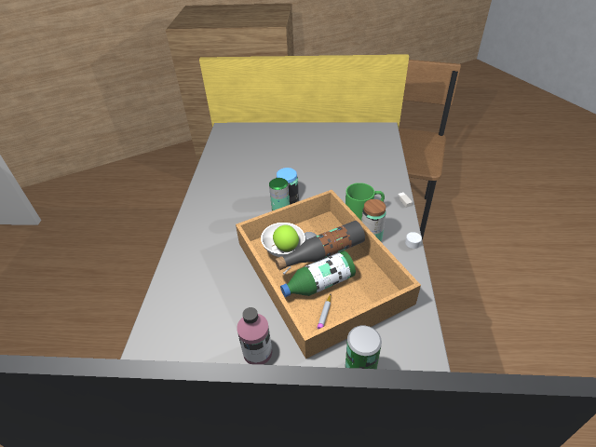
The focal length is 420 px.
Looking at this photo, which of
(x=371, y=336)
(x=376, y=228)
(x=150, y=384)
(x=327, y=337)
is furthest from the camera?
(x=376, y=228)

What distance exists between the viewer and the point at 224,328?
3.218 ft

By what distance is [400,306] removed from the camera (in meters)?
0.978

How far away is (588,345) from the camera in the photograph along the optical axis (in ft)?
6.123

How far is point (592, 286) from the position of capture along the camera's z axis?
209.6cm

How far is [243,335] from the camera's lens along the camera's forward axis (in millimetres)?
841

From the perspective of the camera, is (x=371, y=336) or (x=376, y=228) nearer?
(x=371, y=336)

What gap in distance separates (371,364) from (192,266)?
0.548m

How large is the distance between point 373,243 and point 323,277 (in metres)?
0.170

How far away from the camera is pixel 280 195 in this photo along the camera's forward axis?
3.791 feet

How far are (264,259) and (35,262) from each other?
6.096ft

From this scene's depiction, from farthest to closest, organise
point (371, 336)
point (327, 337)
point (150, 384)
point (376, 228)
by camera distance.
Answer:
point (376, 228), point (327, 337), point (371, 336), point (150, 384)

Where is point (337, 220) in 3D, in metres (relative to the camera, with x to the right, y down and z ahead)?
(0.116, -0.010, 1.230)

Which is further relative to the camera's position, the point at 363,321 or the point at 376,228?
the point at 376,228

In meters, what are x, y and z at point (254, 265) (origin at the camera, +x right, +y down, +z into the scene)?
(-0.112, 0.109, 1.083)

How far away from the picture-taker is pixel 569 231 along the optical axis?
7.799ft

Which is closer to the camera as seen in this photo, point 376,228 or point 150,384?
point 150,384

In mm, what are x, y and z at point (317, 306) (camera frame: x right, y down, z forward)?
(46, 201, 1011)

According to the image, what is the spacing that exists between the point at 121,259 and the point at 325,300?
1.696 m

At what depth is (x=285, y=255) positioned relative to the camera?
3.318 ft

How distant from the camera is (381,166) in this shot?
1421 millimetres

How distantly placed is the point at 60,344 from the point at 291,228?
5.002ft

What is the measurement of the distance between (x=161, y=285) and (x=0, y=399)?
23.25 inches
